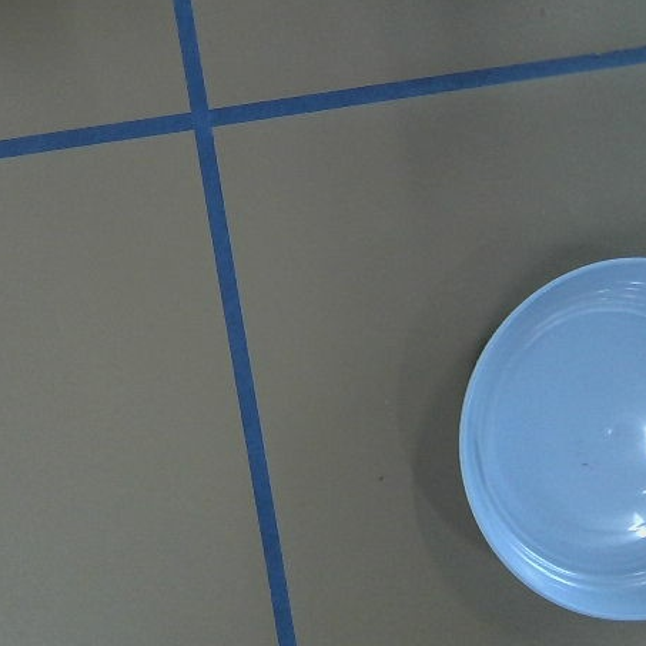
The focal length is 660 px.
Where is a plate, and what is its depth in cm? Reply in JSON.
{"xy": [582, 421], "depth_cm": 38.5}
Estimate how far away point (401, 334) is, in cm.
38.3
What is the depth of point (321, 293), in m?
0.379
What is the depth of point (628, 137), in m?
0.388
